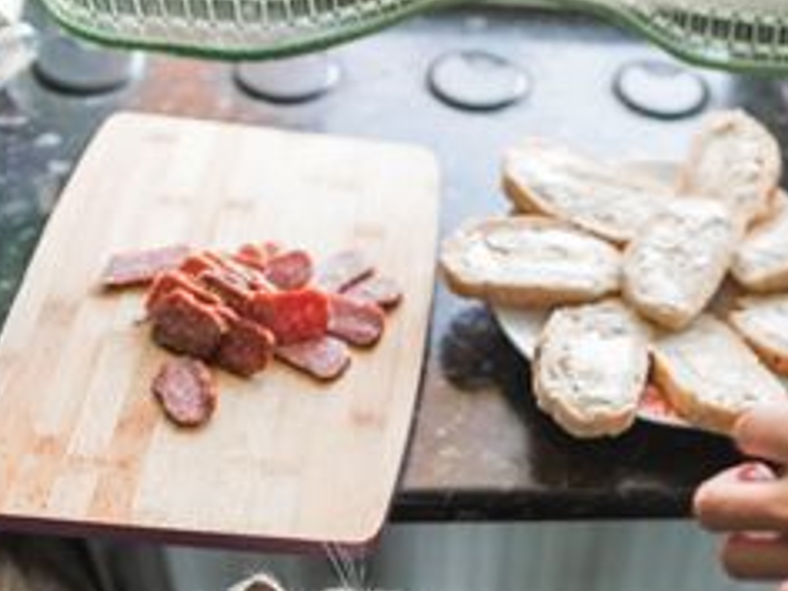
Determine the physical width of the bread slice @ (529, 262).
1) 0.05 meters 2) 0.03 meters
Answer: 1)
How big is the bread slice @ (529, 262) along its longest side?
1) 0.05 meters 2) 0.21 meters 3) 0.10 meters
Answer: 3)
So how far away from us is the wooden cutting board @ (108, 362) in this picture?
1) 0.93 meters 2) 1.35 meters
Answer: 1)
